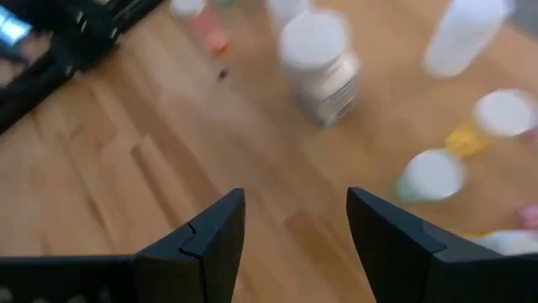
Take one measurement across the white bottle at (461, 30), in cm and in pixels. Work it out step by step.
Physical span ≈ 3.4 cm
Endpoints: (443, 17), (485, 47)
Apparent span = √((485 − 443)² + (47 − 17)²) = 52 px
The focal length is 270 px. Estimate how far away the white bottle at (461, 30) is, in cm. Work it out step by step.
Depth = focal length × physical span / apparent span = 270 × 3.4 / 52 = 17.7 cm
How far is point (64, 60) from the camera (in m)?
0.493
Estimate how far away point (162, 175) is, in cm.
42.0
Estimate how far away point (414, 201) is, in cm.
18.3
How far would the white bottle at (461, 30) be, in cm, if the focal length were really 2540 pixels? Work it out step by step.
Depth = focal length × physical span / apparent span = 2540 × 3.4 / 52 = 166.1 cm
